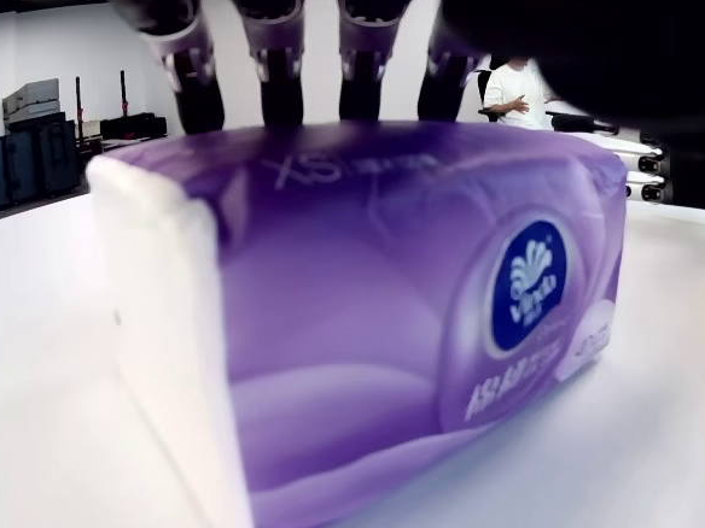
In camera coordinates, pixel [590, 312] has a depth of 0.12 m.
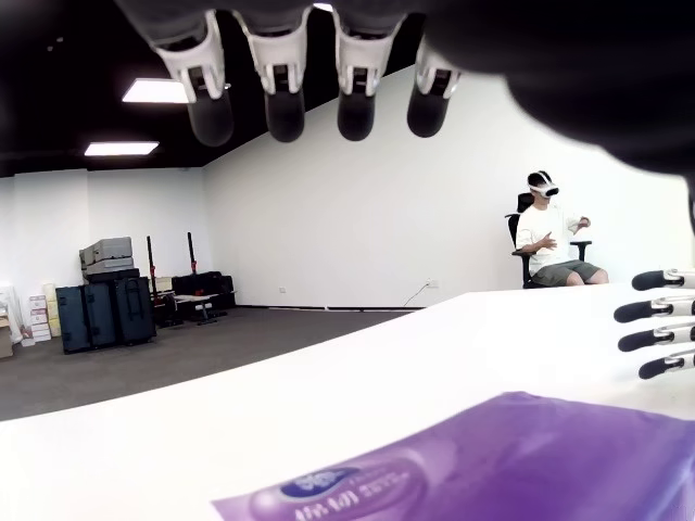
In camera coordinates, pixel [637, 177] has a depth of 3.00 m.
